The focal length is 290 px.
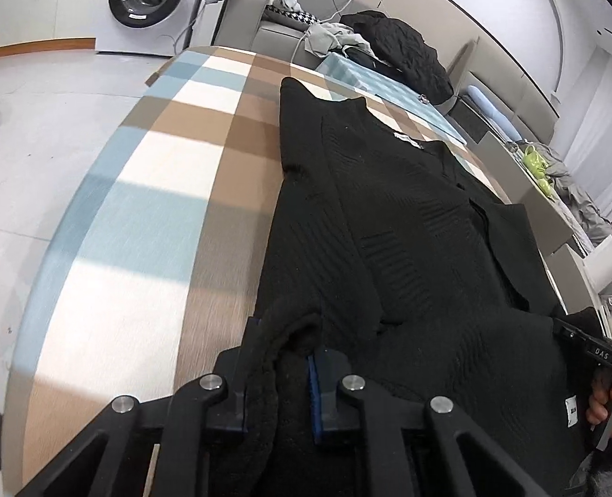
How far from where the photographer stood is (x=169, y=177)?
0.607ft

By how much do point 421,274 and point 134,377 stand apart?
18.1 centimetres

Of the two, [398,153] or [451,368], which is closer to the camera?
[451,368]

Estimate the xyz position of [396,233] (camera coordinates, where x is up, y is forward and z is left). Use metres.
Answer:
(0.011, 0.205, -0.067)

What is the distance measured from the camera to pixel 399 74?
57.65 inches

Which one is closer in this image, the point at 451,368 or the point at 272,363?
the point at 272,363

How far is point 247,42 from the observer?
4.094 feet

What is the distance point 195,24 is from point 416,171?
1.752 m

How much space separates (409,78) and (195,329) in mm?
1871

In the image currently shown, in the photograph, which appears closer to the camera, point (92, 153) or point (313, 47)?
point (92, 153)

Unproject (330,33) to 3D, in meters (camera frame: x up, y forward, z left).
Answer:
(1.143, 1.232, -0.154)

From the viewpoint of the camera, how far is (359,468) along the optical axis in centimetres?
5.0

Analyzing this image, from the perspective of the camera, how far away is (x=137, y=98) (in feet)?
3.457

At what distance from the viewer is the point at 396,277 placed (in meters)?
0.177

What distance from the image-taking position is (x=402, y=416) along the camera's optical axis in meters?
0.067

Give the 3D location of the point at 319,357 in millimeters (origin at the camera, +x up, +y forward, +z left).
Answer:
(-37, 94, -5)

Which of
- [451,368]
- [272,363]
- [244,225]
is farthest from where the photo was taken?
[244,225]

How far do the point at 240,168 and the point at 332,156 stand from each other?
0.255 ft

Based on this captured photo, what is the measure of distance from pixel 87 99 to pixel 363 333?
1.480m

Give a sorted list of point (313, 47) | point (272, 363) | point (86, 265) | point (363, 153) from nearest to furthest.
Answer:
point (272, 363), point (86, 265), point (363, 153), point (313, 47)

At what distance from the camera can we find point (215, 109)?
0.873 feet

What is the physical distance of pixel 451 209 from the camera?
261 mm

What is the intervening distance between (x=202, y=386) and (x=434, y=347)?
0.133 m
